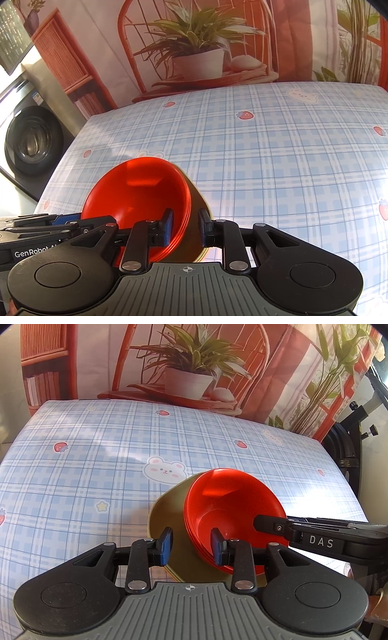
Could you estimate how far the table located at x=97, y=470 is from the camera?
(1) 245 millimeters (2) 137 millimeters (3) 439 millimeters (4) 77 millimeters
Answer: 1
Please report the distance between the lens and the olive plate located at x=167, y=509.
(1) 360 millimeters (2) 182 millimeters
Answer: 2
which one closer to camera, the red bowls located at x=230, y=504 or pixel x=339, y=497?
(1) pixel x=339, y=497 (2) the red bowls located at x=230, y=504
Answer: 2
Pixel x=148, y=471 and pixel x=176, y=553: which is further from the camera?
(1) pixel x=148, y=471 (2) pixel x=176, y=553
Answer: 1
